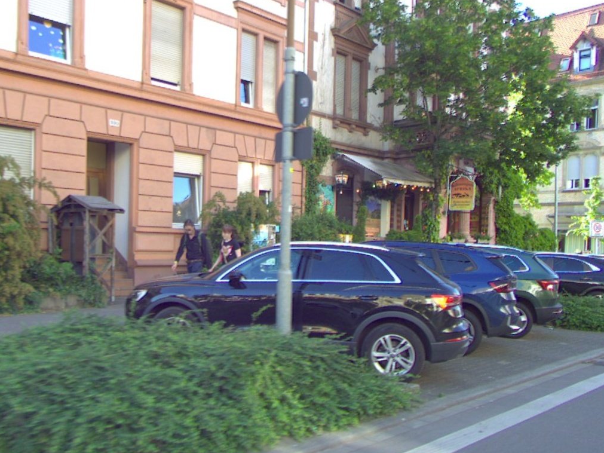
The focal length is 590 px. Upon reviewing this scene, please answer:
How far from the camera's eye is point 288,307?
6444 millimetres

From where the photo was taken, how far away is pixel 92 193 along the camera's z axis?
11897 mm

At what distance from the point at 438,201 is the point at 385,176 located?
295cm

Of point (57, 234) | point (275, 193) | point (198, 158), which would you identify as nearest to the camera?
point (57, 234)

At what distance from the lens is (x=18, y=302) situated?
9594 mm

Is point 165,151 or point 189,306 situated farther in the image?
point 165,151

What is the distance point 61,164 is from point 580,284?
12194 millimetres

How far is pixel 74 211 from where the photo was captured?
11.9 m

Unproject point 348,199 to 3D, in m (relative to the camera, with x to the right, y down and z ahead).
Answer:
(1.52, -0.87, 21.11)

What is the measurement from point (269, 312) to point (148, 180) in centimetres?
800

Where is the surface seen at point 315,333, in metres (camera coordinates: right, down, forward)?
(0.14, 1.22, 7.09)

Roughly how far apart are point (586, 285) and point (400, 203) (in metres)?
8.22

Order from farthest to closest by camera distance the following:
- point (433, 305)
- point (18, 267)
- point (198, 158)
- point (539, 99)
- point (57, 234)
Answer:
point (539, 99)
point (198, 158)
point (57, 234)
point (18, 267)
point (433, 305)

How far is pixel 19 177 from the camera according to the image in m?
10.3

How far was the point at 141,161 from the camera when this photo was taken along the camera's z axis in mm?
14006

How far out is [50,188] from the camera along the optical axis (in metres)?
12.1

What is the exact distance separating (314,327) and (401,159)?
1601 centimetres

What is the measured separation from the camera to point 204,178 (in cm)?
1582

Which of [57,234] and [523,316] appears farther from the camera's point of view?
[57,234]

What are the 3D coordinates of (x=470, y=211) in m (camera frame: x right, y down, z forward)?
(6.56, -0.54, 25.40)

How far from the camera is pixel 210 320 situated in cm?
591

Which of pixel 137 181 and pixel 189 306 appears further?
pixel 137 181

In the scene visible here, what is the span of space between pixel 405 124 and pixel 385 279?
15.8 metres
